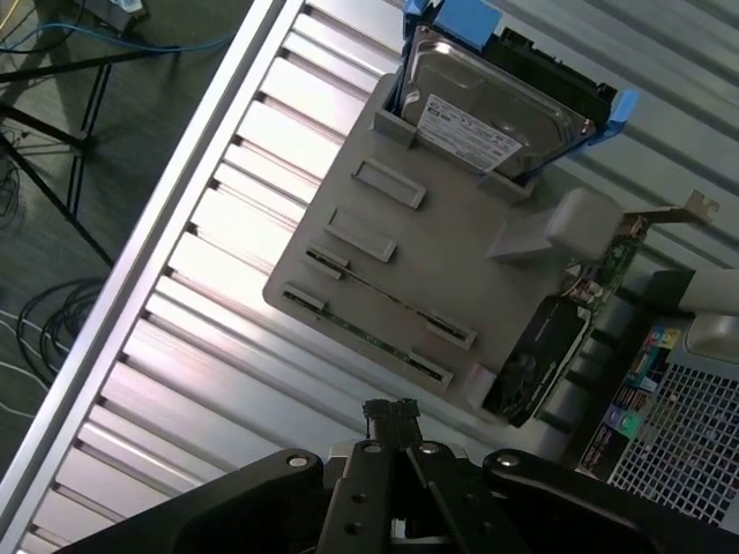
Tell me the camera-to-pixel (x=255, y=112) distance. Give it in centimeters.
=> approximately 36.2cm
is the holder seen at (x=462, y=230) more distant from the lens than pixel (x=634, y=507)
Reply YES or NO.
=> YES
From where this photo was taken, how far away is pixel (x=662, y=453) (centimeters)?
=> approximately 28.9cm
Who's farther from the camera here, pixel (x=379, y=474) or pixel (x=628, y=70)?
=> pixel (x=628, y=70)
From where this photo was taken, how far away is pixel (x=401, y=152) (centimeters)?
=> approximately 35.5cm
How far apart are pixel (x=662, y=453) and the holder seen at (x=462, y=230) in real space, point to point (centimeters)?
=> approximately 20.2cm
